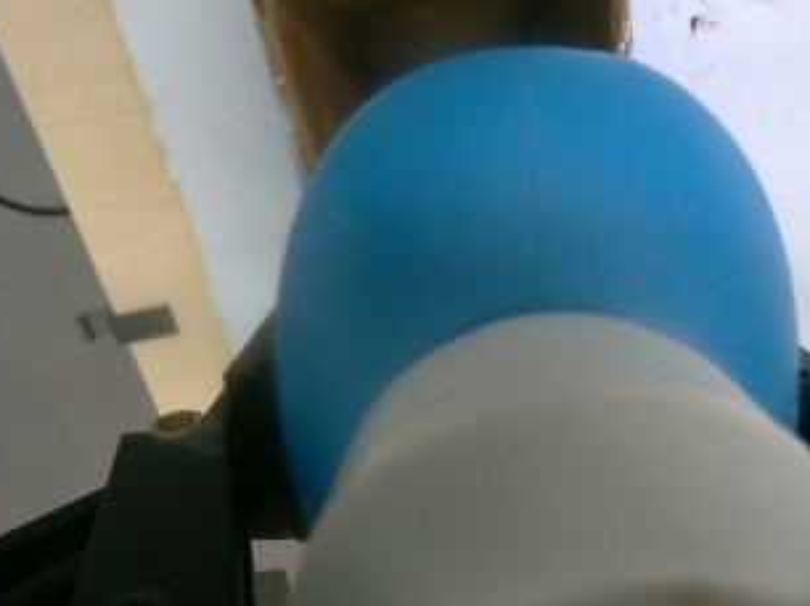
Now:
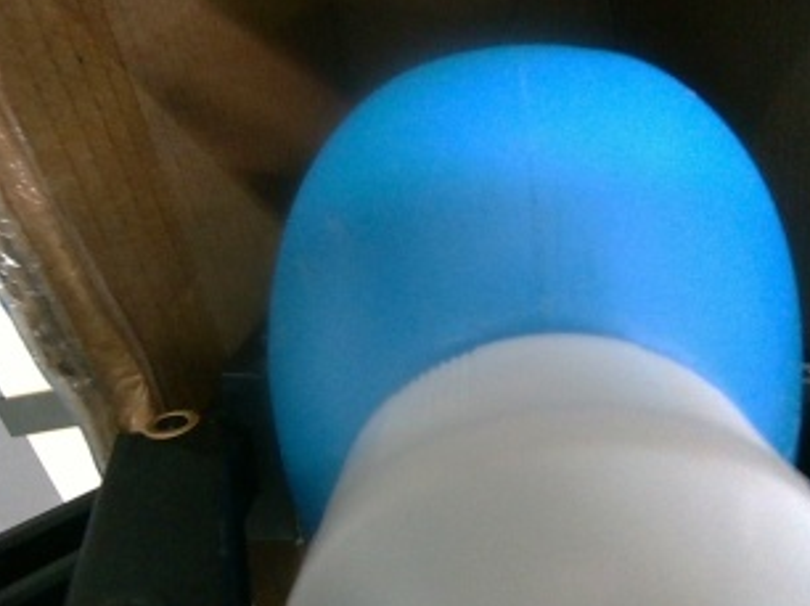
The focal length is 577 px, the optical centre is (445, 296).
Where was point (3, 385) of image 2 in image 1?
[117, 304]
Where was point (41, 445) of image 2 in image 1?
[140, 352]
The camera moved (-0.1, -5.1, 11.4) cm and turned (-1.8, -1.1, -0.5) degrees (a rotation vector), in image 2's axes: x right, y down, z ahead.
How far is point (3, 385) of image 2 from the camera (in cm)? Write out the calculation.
Match in image 1: (117, 304)
Lens distortion: small
Corrected for the turn = (117, 304) rotated by (1.8, 1.1, 0.5) degrees = (131, 283)
Parallax in x = 131 - 3 = 128 px
Pixels from centre = 131 - 445 = -314 px
Depth = (focal length · move right - pixels from centre · move ahead) / parallax = (577 · (-0.1) - (-314) · 11.4) / 128 = (-57.7 - (-3579.6)) / 128 = 3521.9 / 128 = 27.5 cm
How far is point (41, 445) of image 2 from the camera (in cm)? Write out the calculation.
Match in image 1: (140, 352)
Lens distortion: small
Corrected for the turn = (140, 352) rotated by (1.8, 1.1, 0.5) degrees = (154, 331)
Parallax in y = 331 - 445 = -114 px
Pixels from centre = 331 - 296 = 35 px
Depth = (focal length · move down - pixels from centre · move ahead) / parallax = (577 · (-5.1) - 35 · 11.4) / (-114) = (-2942.7 - 399) / (-114) = -3341.7 / (-114) = 29.3 cm
